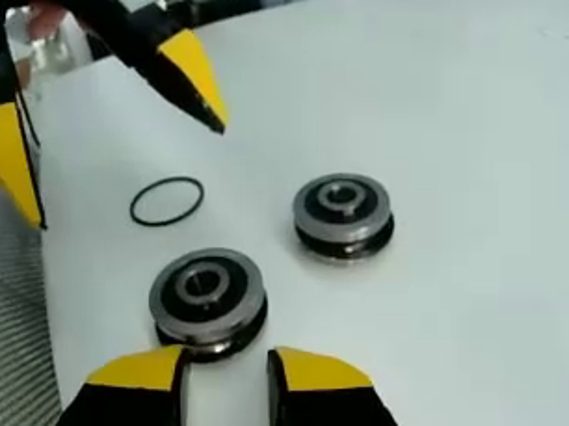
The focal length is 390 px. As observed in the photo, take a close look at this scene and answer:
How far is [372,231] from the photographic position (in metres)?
0.155

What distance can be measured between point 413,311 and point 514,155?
0.131 metres

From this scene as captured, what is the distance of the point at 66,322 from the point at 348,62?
0.326m

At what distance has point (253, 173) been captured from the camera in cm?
22.2

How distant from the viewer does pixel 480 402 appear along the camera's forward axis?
10.5cm

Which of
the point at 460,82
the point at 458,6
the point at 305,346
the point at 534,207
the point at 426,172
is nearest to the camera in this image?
the point at 305,346

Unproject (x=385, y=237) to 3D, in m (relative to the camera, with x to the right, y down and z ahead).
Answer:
(0.042, 0.011, 0.160)

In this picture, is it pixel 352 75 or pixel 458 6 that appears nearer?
pixel 352 75

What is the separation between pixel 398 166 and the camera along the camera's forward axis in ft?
0.696

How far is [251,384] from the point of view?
4.84 inches

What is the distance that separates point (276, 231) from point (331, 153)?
0.236 feet

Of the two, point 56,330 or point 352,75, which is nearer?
point 56,330

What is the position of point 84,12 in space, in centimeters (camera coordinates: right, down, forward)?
(-9.4, -9.5, 15.2)

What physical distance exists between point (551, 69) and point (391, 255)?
30.2cm

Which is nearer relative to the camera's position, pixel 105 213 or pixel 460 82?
pixel 105 213

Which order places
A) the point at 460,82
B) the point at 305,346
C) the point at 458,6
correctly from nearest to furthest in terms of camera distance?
the point at 305,346 < the point at 460,82 < the point at 458,6

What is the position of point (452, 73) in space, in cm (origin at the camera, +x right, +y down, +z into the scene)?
(15.4, -11.7, 31.2)

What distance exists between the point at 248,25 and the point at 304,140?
39.9cm

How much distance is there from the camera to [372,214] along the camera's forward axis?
0.156 m

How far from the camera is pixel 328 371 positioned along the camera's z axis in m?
0.088

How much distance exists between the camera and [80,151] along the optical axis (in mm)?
271

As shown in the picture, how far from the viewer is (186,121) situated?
11.38 inches
